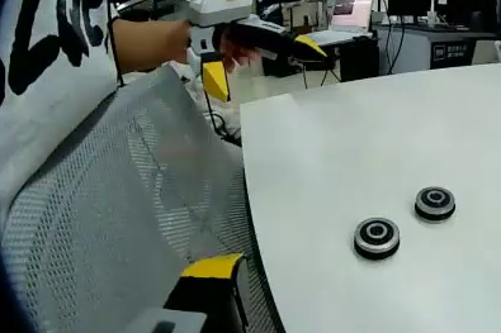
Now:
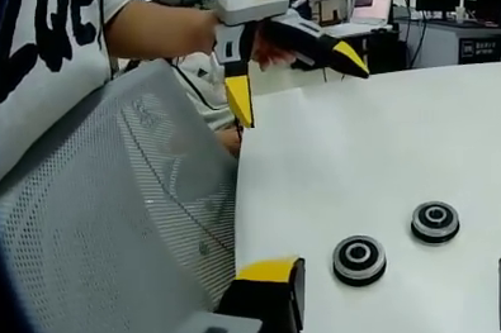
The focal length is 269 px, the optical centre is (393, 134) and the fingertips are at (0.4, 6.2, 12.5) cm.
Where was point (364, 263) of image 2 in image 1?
[382, 240]
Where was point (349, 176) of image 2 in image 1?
[352, 170]
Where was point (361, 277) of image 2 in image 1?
[380, 251]
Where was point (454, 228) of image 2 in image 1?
[451, 207]
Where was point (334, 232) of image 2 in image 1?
[347, 216]
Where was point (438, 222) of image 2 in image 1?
[437, 202]
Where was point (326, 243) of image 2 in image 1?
[345, 226]
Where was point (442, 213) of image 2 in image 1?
[440, 195]
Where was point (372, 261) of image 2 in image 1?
[388, 237]
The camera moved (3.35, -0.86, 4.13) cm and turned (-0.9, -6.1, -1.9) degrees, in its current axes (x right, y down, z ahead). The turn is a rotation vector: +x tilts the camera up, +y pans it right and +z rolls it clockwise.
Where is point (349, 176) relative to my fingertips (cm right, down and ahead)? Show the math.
Match in image 1: (352, 170)
Lens distortion: small
Without the rotation = (352, 170) rotated by (0.9, 6.1, 1.9) degrees = (380, 164)
Parallax in x = 380 - 349 = 31 px
Pixels from centre = 380 - 393 = -13 px
Depth = (focal length * move right - pixels from centre * move ahead) / parallax = (269 * 3.35 - (-13) * 4.13) / 31 = (901.15 - (-53.69)) / 31 = 954.84 / 31 = 30.8 cm
Right of the camera ≈ -5.2 cm
Down from the camera ≈ 4.9 cm
Offset = (right, down, depth) - fingertips = (-5.2, 4.9, 30.8) - (0.4, 6.2, 12.5) = (-5.6, -1.3, 18.3) cm
Between the fingers? no
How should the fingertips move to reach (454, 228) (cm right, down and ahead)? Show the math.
Match in image 1: (451, 207)
Lens distortion: small
Without the rotation = (451, 207) rotated by (0.9, 6.1, 1.9) degrees = (479, 207)
Parallax in x = 479 - 454 = 25 px
Pixels from centre = 479 - 393 = 86 px
Depth = (focal length * move right - pixels from centre * move ahead) / parallax = (269 * 3.35 - 86 * 4.13) / 25 = (901.15 - 355.18) / 25 = 545.97 / 25 = 21.8 cm
Right of the camera ≈ 5.3 cm
Down from the camera ≈ 8.1 cm
Offset = (right, down, depth) - fingertips = (5.3, 8.1, 21.8) - (0.4, 6.2, 12.5) = (4.9, 1.9, 9.3) cm
Between the fingers? no
